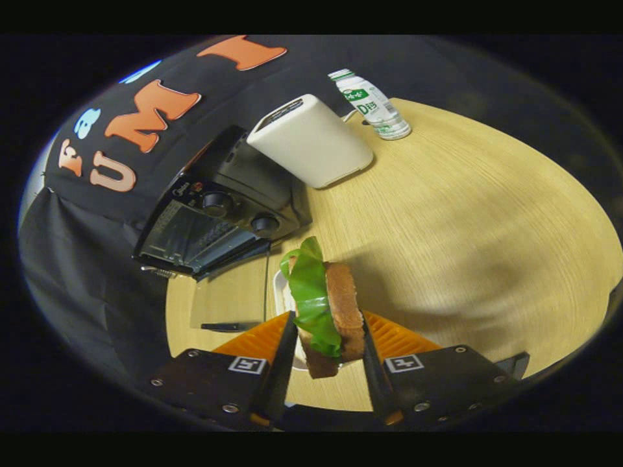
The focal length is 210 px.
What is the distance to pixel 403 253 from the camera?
8.79 inches

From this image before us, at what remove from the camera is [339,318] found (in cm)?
11.3

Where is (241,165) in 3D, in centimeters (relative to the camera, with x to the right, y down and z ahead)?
(-10.2, -11.2, 28.0)

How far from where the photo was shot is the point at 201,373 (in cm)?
5.7

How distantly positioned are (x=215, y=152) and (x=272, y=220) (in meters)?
0.141

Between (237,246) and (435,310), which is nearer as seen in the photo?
(435,310)

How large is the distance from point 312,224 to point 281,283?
0.119 m

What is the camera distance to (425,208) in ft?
0.767

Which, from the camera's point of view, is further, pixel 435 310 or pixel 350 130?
pixel 350 130

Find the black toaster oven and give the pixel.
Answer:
(217, 227)

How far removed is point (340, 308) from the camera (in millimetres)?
117

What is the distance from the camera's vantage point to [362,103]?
0.941ft

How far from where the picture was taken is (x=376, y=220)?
27.3 cm

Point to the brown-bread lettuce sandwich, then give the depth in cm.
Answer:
[328,312], 12.0 cm

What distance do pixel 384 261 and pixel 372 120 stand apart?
0.285 m

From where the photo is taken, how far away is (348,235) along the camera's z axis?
0.957ft

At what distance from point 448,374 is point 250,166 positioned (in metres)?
0.334

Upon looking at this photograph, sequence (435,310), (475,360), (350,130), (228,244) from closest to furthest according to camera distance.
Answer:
(475,360) → (435,310) → (350,130) → (228,244)

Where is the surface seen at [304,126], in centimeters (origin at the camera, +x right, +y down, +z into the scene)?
(-1.2, -16.7, 25.6)
